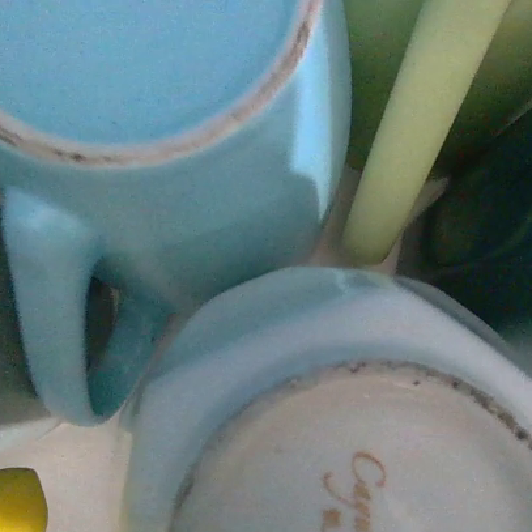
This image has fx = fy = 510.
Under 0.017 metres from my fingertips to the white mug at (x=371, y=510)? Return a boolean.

false

